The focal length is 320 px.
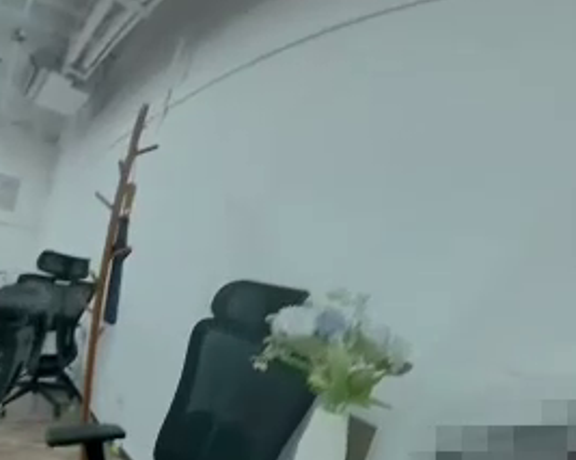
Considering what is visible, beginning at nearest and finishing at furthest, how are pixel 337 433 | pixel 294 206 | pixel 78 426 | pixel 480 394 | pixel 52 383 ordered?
1. pixel 337 433
2. pixel 480 394
3. pixel 78 426
4. pixel 294 206
5. pixel 52 383

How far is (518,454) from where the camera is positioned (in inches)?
4.08

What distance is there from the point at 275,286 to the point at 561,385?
791 millimetres

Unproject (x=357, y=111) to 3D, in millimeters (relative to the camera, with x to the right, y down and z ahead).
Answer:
(215, -381, 1043)

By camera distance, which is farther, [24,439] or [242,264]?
[24,439]

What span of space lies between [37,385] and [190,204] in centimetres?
181.3

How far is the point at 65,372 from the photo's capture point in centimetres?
214.3

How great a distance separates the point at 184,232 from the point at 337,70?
0.936 meters

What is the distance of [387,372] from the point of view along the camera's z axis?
0.387 m

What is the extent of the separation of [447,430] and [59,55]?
4201 millimetres

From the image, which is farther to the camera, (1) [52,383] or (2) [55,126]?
(2) [55,126]

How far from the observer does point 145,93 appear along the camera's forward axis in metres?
2.423

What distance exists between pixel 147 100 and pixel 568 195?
2.542m

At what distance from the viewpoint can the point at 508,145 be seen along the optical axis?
2.358ft

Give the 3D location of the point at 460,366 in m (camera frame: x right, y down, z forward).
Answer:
(0.392, 0.284, 0.629)

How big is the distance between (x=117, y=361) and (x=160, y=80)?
76.60 inches

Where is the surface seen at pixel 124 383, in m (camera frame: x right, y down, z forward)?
(-0.941, 0.825, 1.557)

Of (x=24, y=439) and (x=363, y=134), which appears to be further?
(x=24, y=439)

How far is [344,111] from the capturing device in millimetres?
1078

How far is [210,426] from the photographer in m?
0.801

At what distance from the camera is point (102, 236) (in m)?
2.291

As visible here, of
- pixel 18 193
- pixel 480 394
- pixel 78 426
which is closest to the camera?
pixel 480 394

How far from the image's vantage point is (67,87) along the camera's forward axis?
306.4 centimetres
